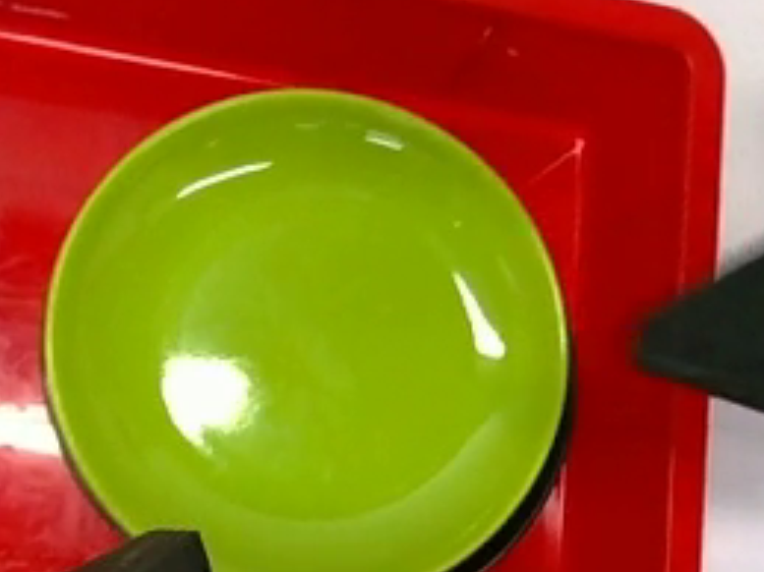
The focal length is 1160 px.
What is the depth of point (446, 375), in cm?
36.3
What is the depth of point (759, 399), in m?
0.242
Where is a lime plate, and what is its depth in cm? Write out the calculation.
Pixel: (308, 328)
Endpoints: (45, 352), (567, 352)
Size in pixels = 567 - 45 = 522 px
Physical size ≈ 15.2 cm
Distance = focal length × physical size / size in pixels = 1160 × 15.2 / 522 = 33.8 cm
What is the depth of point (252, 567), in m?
0.333
